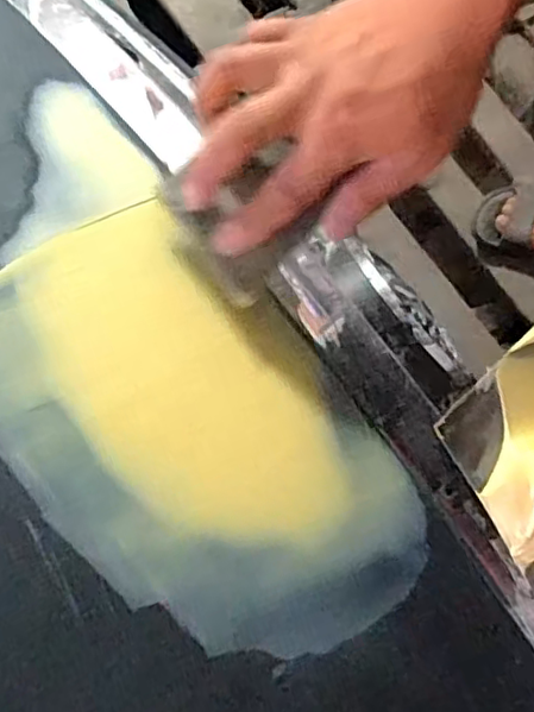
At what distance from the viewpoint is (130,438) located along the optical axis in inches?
12.87

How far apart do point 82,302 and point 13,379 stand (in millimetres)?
46

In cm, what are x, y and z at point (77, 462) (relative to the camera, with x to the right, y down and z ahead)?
(-8.1, 4.5, 31.9)

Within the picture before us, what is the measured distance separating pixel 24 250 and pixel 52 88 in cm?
10.3

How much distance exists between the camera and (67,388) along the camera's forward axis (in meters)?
0.326

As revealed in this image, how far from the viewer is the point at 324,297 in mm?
445

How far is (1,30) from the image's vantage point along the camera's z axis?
15.24 inches

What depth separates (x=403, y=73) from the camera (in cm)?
29.5

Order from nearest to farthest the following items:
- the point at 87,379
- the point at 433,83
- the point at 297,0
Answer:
the point at 433,83
the point at 87,379
the point at 297,0

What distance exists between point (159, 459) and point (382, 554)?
0.114 meters

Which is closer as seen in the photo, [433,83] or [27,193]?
[433,83]

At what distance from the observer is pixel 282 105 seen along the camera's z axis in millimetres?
307

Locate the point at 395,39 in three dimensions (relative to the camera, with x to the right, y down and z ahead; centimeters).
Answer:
(5.5, -13.6, 29.5)

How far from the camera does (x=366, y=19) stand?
0.305m

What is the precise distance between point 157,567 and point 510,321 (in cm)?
102.9

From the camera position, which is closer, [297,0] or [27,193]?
[27,193]

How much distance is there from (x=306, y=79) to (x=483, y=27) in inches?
3.08

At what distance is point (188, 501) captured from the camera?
0.325m

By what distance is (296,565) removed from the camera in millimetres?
328

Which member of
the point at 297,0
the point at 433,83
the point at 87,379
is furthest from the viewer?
the point at 297,0

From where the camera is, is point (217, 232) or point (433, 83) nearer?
point (433, 83)

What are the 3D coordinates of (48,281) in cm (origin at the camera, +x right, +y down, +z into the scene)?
(-10.2, -3.6, 33.7)

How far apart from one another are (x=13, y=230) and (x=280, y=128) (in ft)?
0.452
